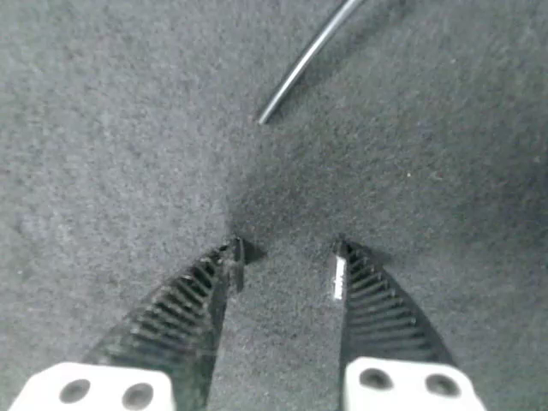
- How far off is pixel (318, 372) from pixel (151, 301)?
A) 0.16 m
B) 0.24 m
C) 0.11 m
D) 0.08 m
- D
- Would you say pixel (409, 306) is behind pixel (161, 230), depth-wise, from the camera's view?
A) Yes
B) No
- B
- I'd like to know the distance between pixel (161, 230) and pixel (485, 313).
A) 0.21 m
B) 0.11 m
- B
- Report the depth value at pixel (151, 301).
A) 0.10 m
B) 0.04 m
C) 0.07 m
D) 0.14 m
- A
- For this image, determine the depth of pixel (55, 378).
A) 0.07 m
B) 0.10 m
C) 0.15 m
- A
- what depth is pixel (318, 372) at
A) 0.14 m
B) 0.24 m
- A
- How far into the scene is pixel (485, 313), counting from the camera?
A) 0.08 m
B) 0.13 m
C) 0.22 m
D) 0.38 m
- B
